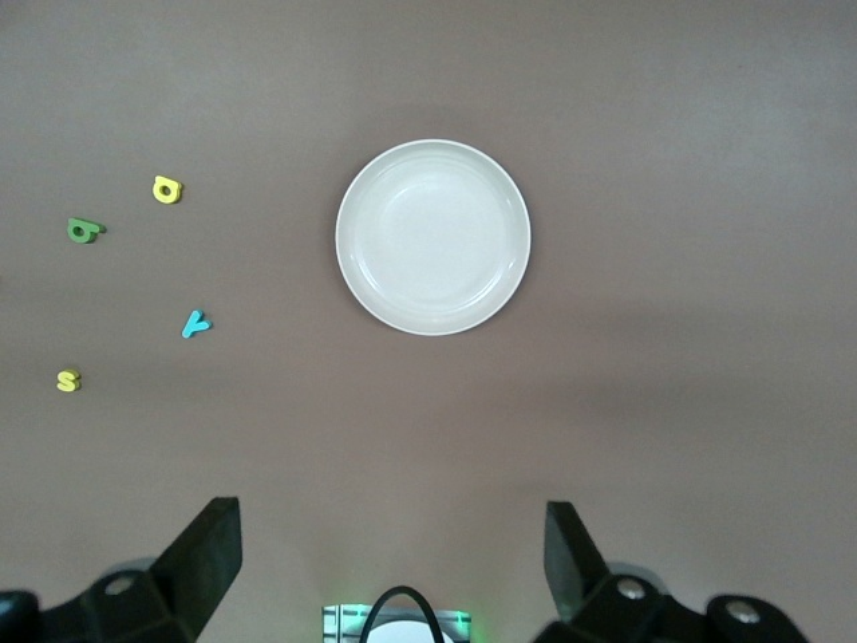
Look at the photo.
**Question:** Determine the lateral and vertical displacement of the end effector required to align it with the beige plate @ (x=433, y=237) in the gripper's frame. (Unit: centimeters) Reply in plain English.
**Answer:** Aligning the claw with the beige plate @ (x=433, y=237) in the gripper frame takes 1.6 cm right and 10.5 cm up.

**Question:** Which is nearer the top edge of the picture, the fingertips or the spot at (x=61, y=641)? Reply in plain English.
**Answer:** The fingertips are nearer the top of the picture than the spot at (x=61, y=641).

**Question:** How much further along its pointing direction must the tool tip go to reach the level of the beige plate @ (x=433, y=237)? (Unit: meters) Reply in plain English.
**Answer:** The beige plate @ (x=433, y=237) lies ahead of the gripper tips, along the gripper axis, by 0.395 m.

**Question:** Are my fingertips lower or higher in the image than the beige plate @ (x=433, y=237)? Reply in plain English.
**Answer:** The fingertips are lower in the image.

